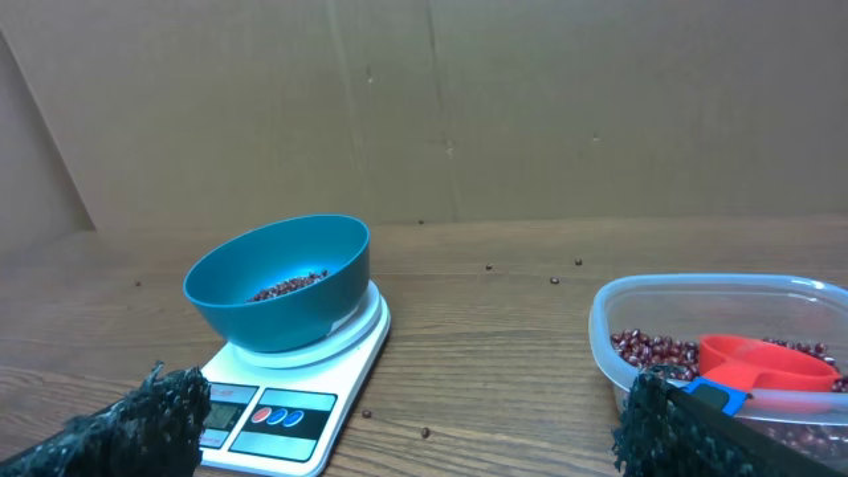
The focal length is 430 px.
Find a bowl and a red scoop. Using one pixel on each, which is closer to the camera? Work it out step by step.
Bowl: at (308, 244), depth ~ 46.9 cm
Red scoop: at (732, 362), depth ~ 23.6 cm
Depths: 23.6 < 46.9
Closer: red scoop
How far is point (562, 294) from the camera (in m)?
0.44
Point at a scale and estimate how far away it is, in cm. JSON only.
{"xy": [284, 392], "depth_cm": 34.5}
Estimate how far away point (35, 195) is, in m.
0.85
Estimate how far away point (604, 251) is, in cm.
50.9
